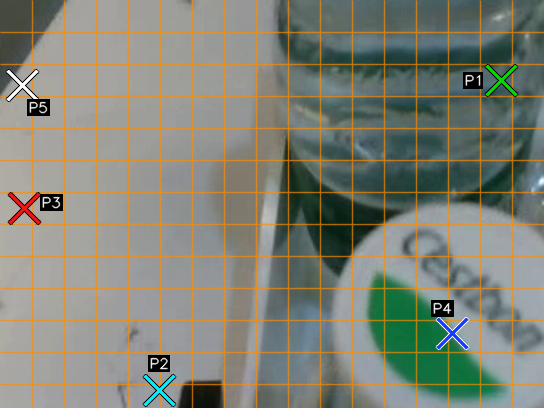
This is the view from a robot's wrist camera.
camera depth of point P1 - 8.6 inches
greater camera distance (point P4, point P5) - Point P5
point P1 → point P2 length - 6.5 inches
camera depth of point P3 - 14.7 inches
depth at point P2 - 13.3 inches
